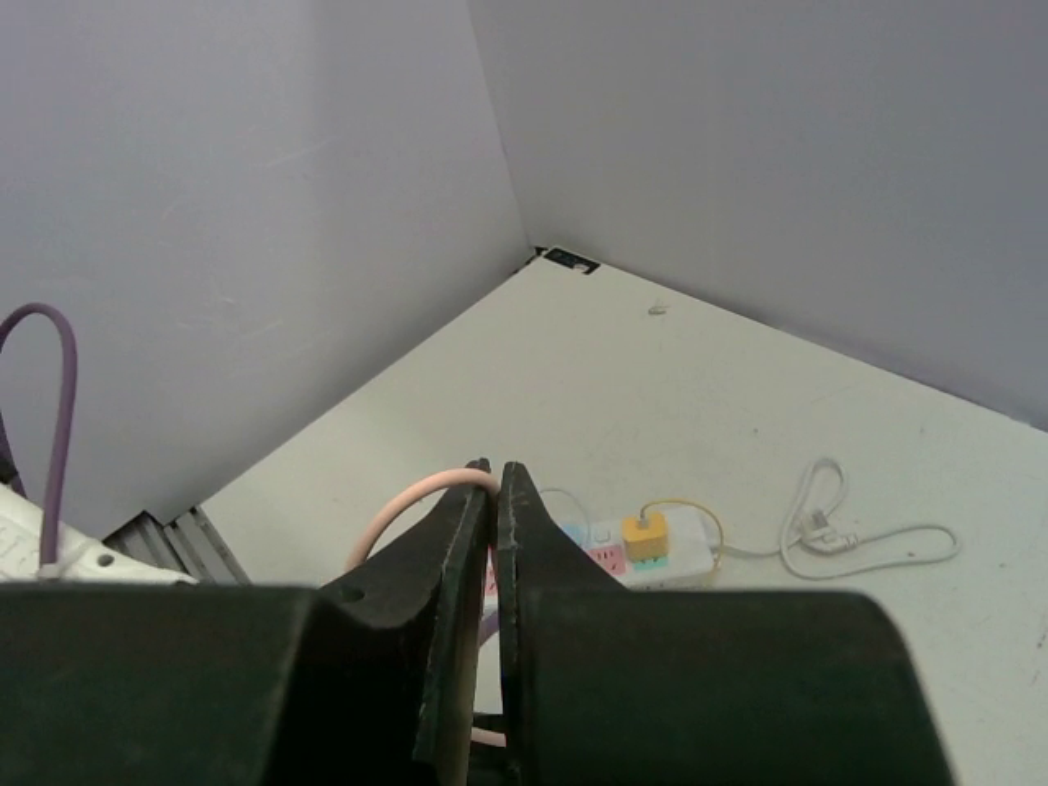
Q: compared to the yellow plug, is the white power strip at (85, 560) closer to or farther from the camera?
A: Closer
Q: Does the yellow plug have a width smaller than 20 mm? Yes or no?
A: No
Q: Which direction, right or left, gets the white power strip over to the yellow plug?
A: Right
